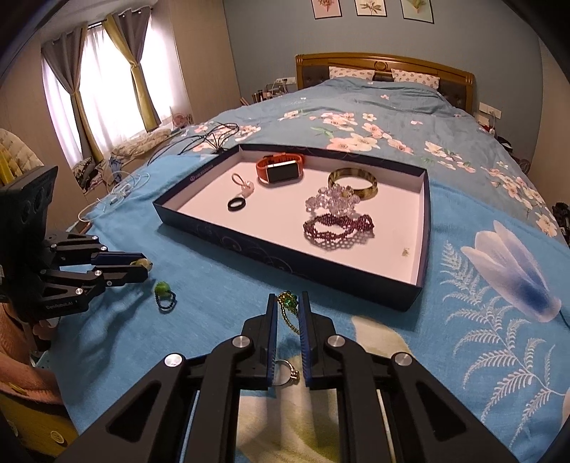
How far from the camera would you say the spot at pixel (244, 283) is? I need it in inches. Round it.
7
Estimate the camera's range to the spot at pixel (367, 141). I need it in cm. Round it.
50
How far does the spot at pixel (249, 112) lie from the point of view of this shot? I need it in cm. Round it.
109
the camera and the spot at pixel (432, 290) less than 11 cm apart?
no
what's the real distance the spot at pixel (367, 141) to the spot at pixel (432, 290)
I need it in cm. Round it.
49
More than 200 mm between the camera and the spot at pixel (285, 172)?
yes
